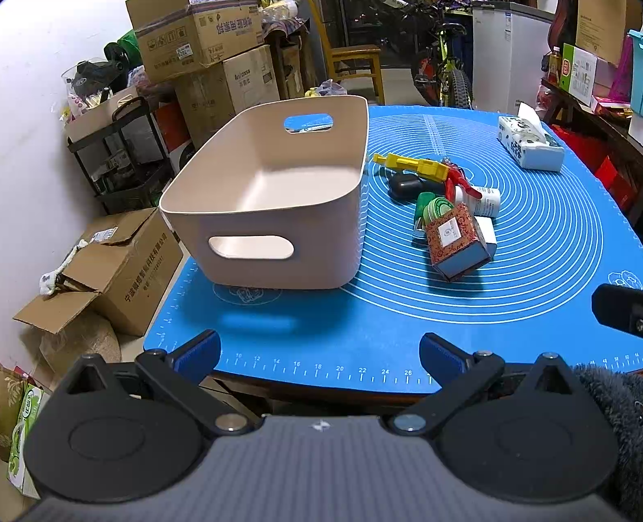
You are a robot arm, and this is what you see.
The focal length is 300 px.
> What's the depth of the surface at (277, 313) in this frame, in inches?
about 11.8 in
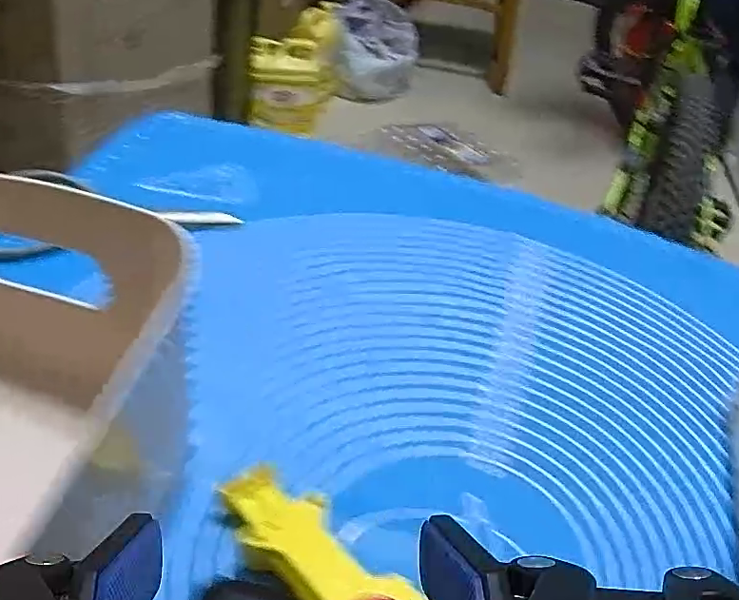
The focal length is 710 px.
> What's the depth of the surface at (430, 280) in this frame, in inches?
about 17.8 in
